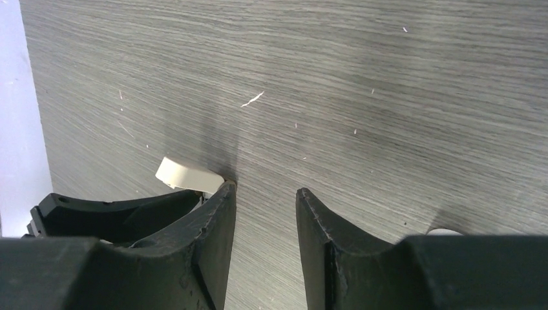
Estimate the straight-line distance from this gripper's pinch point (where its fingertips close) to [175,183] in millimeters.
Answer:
74

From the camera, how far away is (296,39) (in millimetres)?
186

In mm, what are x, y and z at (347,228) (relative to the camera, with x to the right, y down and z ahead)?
(24, 22, 88)

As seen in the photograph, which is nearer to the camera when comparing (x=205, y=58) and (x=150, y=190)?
(x=205, y=58)

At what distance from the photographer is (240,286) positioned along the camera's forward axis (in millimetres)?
286

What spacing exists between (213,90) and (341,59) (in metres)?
0.113

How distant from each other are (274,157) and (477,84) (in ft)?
0.439

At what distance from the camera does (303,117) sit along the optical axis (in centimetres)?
19.7

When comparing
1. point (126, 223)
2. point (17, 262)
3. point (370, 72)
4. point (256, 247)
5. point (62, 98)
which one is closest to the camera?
point (17, 262)

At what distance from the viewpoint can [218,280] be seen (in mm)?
95

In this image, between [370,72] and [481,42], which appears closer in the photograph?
[481,42]

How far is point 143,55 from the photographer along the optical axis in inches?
10.89

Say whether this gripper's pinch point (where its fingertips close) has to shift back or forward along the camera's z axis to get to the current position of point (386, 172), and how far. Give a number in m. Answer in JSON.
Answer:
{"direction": "forward", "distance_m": 0.026}

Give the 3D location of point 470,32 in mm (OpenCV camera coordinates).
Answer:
(98, -62, 135)

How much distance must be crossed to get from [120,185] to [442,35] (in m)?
0.382

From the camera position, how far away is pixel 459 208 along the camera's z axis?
15.8 centimetres

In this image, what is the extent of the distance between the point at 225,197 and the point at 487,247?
3.89 inches

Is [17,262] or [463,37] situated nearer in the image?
[17,262]

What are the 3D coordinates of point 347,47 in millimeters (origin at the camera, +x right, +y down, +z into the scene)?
(47, -67, 169)

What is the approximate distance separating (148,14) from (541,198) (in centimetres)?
31.5

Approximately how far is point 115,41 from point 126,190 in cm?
18.3

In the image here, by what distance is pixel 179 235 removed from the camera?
0.264 ft

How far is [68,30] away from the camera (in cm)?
34.3

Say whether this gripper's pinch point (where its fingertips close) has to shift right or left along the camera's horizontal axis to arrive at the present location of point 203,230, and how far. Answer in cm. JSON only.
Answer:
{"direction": "left", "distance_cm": 1.8}

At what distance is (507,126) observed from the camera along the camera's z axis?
0.137m

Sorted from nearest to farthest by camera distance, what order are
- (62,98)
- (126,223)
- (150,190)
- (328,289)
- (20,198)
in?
(328,289)
(126,223)
(150,190)
(62,98)
(20,198)

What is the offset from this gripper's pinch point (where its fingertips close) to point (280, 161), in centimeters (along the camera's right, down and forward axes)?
(1.0, -1.6, 6.9)
